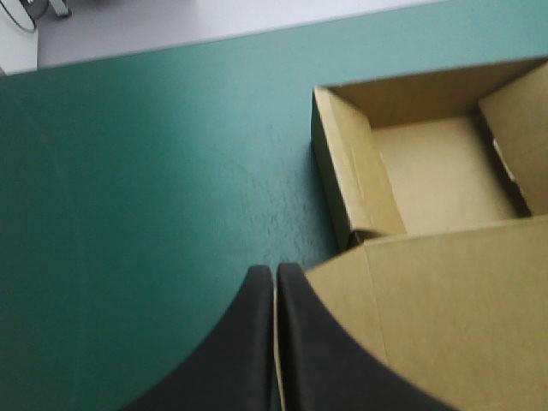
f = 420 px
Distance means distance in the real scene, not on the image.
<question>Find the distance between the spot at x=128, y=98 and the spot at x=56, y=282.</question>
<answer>23.7 cm.</answer>
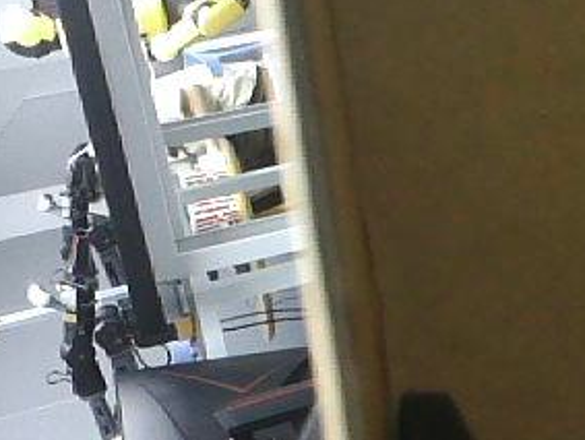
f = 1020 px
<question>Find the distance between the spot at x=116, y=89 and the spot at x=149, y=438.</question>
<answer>66.6 cm.</answer>
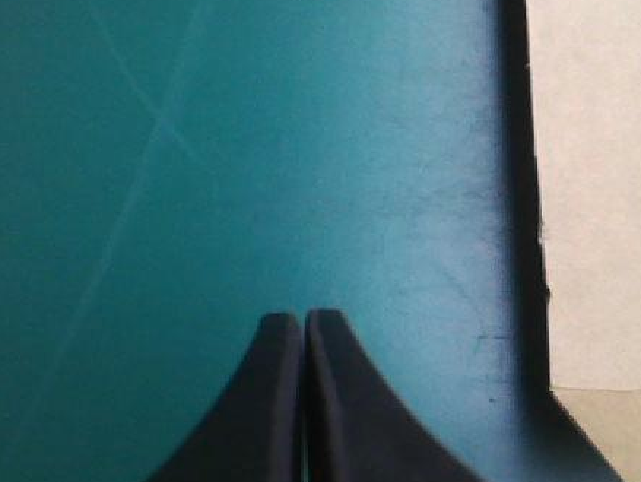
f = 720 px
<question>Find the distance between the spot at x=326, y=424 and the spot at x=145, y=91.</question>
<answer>18.2 cm.</answer>
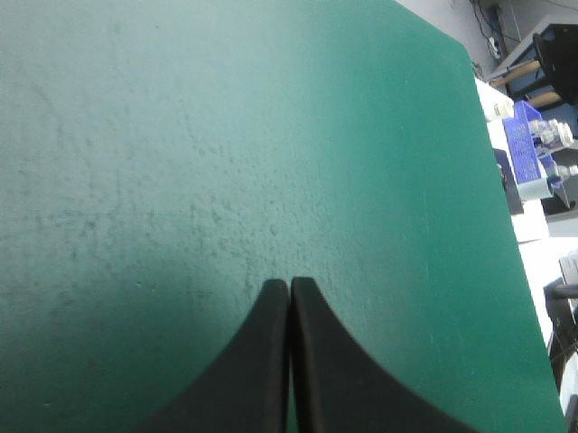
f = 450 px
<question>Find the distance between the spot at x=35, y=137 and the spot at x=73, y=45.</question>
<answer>6.7 cm.</answer>
